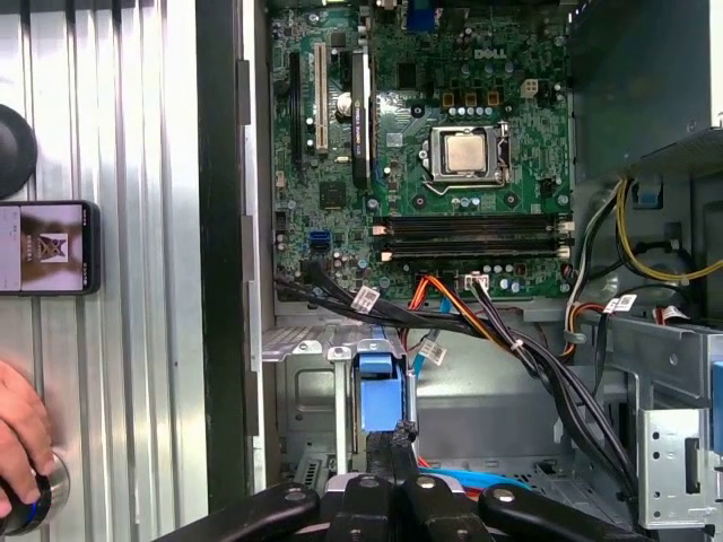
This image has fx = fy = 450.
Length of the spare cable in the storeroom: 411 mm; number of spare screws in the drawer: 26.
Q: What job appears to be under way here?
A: Someone seems to be using a gripper to work on the inside of an open desktop computer.
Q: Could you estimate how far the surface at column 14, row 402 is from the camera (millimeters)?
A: 359 millimeters
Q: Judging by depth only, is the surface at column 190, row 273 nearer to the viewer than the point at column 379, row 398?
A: no
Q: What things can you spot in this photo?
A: I can see a circuit board, a processor, memory slots, cables, blue plastic parts, a metal case, a phone, a hand and a black gripper.
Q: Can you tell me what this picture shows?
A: It looks down into an open desktop computer case with a green motherboard and bundled cables, with a black gripper at the bottom edge and a hand and a phone on a ridged metal surface to the left.
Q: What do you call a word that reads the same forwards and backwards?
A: A palindrome
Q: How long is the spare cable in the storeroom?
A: 411 mm
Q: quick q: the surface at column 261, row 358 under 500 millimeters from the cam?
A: yes
